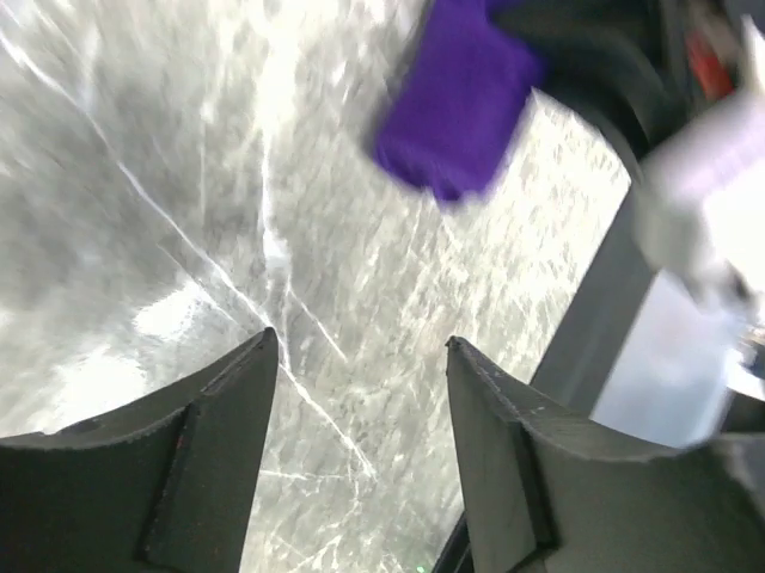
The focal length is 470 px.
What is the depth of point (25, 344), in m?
0.18
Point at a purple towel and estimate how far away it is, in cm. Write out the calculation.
Position in the image: (445, 136)
Edges: (409, 75), (517, 121)
Span in the image = sqrt((517 - 409)^2 + (121 - 75)^2) = 117 px
True span ≈ 5.7 cm
Distance from the camera = focal length * true span / span in the image = 470 * 5.7 / 117 = 22.9 cm
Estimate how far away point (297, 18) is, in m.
0.21
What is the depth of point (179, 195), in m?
0.20
